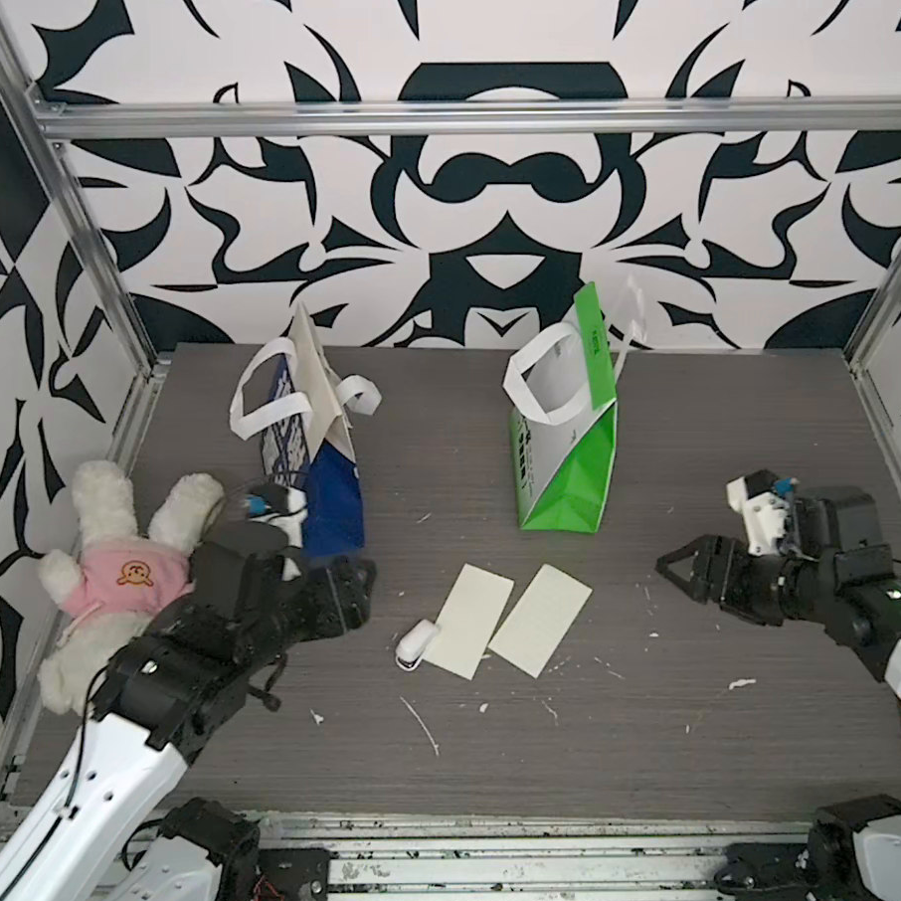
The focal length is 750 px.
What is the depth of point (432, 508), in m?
1.040
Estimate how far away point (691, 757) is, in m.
0.844
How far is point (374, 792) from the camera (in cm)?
81.9
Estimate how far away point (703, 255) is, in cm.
113.9
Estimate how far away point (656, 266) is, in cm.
115.1
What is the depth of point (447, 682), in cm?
89.6
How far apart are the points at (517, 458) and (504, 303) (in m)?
0.293
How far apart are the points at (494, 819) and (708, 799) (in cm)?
23.3
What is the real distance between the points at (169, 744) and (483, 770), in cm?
43.4
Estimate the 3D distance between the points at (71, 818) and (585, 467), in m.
0.654
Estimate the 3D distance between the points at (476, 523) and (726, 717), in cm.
38.8
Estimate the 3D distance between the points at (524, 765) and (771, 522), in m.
0.376
